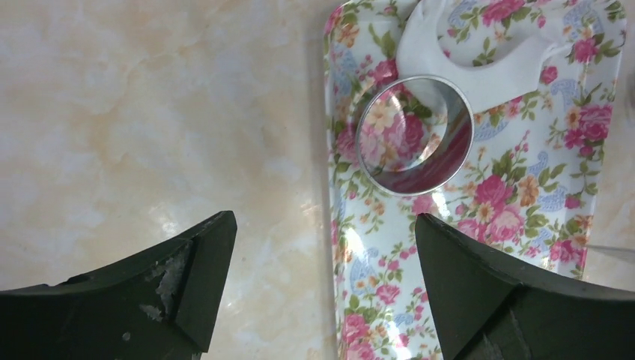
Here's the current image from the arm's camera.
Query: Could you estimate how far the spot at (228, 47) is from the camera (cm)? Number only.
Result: 19.5
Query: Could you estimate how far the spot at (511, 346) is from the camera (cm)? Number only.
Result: 7.2
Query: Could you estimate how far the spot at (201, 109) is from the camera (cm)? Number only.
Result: 20.2
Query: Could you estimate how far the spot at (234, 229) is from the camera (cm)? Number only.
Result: 15.1
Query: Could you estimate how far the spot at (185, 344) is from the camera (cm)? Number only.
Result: 9.8
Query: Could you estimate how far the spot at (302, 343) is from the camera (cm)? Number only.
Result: 26.0
